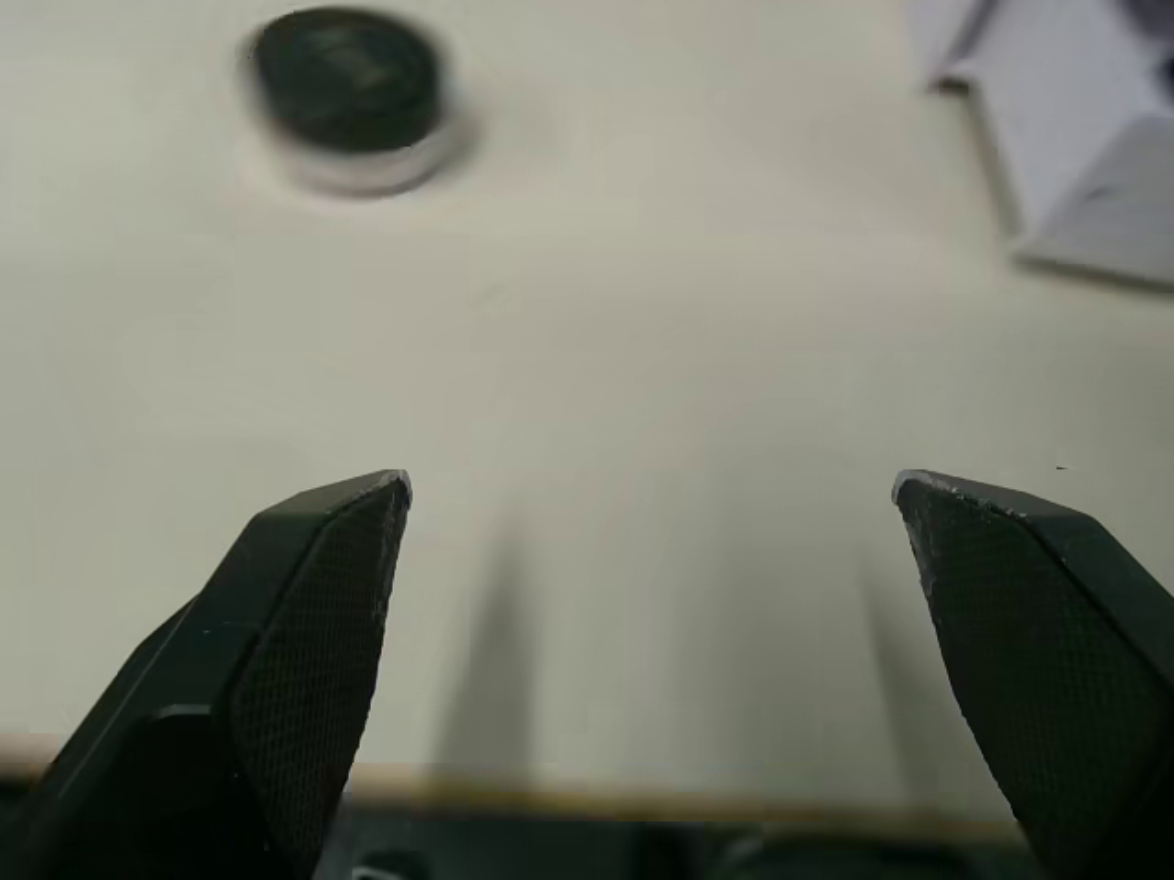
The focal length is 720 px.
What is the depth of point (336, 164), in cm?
17.8
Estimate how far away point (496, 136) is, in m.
0.218
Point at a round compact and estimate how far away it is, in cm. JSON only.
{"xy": [349, 81], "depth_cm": 18.3}
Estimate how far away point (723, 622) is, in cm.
14.2
